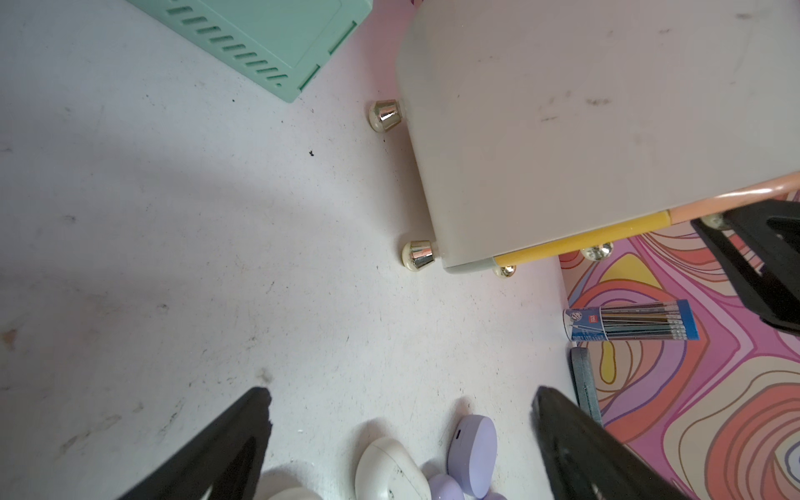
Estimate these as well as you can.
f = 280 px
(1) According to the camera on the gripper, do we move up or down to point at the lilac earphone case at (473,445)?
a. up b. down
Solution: b
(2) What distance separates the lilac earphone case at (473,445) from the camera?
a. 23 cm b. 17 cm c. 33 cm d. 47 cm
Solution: a
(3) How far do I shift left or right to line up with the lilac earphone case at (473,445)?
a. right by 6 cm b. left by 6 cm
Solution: a
